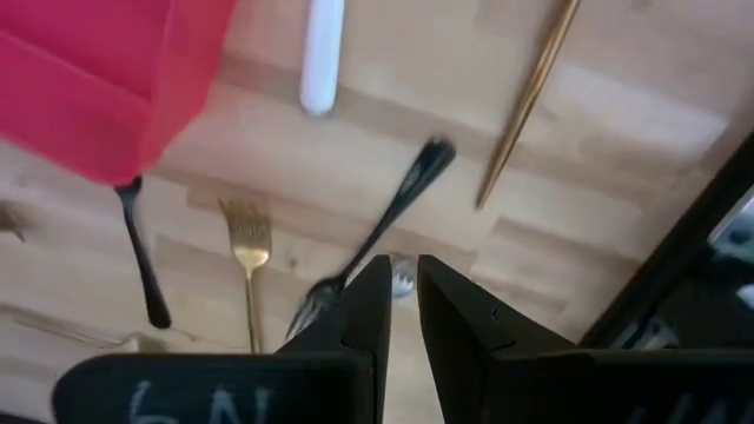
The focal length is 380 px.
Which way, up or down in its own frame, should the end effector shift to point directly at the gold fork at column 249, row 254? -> down
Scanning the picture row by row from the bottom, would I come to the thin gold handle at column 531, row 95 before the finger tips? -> no
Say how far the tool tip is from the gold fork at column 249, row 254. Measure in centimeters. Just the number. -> 17.9
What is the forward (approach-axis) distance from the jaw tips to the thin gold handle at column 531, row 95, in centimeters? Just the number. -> 10.6
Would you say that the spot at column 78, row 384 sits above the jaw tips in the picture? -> no
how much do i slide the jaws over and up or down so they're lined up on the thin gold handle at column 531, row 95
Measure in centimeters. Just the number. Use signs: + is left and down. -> [-6.8, -4.1]
